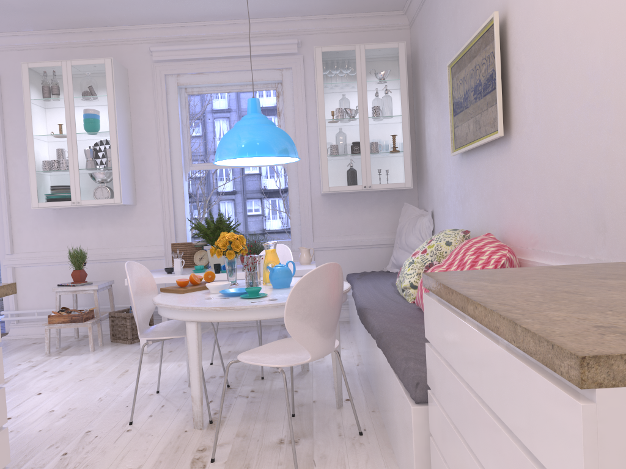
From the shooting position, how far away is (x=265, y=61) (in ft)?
17.1

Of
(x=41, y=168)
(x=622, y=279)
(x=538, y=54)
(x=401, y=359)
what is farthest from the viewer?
(x=41, y=168)

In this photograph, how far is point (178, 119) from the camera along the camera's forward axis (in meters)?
5.28

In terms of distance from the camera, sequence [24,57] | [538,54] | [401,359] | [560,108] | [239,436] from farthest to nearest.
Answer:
[24,57] > [239,436] > [538,54] > [560,108] > [401,359]

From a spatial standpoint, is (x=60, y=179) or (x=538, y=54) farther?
(x=60, y=179)

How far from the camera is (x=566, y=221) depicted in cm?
223

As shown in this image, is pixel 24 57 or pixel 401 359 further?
pixel 24 57

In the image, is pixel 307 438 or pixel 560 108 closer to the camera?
pixel 560 108

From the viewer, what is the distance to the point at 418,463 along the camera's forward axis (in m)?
1.83

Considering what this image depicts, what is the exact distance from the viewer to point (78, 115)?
485 centimetres

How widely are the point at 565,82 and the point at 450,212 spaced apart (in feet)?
6.45

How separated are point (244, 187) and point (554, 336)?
7950 millimetres

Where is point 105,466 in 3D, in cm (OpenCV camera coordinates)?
(-91, 102, 237)

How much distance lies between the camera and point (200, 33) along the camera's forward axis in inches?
205

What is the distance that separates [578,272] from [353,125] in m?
3.48

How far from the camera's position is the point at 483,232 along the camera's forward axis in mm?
3314

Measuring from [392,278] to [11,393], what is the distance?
2.85 metres

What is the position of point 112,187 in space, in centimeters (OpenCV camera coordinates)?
(-180, -43, 487)

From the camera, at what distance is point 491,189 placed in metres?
3.14

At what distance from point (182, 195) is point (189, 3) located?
1738mm

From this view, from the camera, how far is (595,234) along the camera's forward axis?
6.59 feet

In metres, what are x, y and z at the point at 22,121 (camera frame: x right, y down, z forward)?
(-2.80, -1.09, 5.24)

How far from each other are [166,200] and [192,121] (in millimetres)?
840
